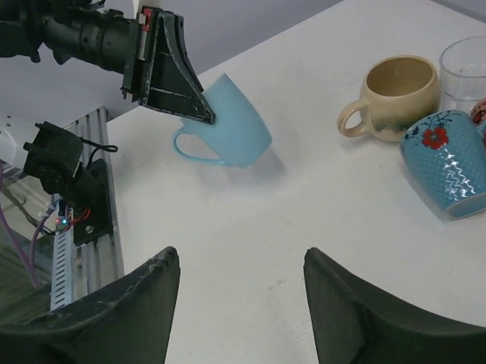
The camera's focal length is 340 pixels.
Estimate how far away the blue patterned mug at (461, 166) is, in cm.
37.9
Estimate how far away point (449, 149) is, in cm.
36.2
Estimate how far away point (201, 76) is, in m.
0.762
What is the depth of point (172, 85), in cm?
38.4
